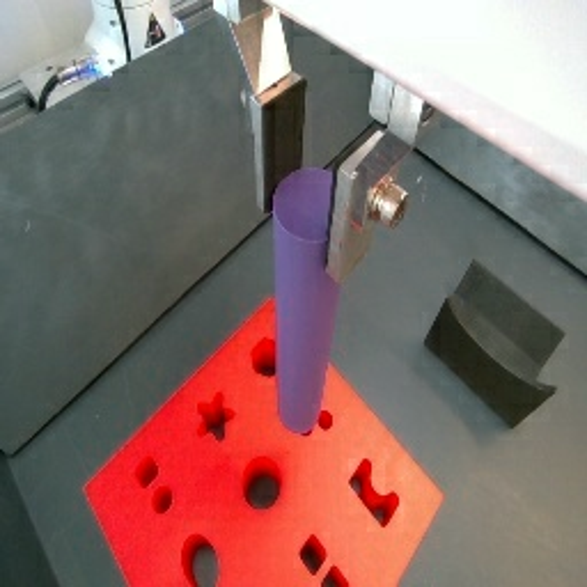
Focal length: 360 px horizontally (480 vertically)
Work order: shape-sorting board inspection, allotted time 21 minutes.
Tell me the distance from the viewpoint to the surface at (292, 542). Round it.
I'd say 12 inches.

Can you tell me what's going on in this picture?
A robot gripper holds a purple cylinder upright over a red board with variously shaped holes, with a dark curved block lying nearby on a grey surface.

I'd like to know which is nearer the camera: the surface at (558, 285) or the peg at (306, 294).
It's the peg at (306, 294).

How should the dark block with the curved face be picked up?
Grip it across its two flat, parallel sides rather than on the curved face, so it doesn't slip.

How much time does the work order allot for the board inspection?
The work order allots 21 minutes for the inspection.

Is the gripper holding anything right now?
A purple cylinder

